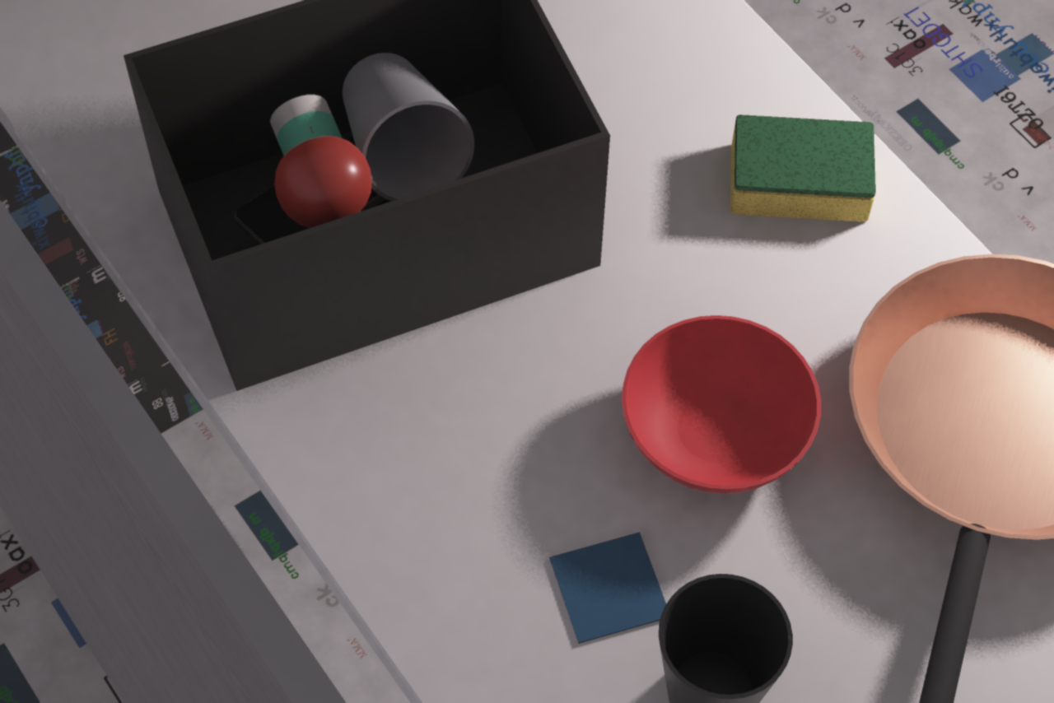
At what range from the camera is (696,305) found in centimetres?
153.3

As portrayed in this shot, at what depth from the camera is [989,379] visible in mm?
1497

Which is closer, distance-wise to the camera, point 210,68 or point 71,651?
point 210,68

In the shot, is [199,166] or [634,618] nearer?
[634,618]

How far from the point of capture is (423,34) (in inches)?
60.89

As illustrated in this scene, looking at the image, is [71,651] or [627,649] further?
[71,651]

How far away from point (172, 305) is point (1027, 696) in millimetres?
698

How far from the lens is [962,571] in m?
1.36

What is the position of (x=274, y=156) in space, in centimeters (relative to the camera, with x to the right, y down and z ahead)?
(-20.4, -15.8, 159.8)

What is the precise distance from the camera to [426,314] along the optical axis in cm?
150.8

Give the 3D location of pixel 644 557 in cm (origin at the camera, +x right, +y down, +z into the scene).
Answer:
(8.4, 14.8, 142.0)

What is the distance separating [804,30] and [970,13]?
0.799 ft

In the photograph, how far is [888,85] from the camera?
2.76 metres

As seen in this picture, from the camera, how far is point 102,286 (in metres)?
2.16

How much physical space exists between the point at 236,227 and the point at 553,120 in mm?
266

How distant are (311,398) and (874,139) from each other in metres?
0.49

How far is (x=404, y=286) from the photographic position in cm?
146.2
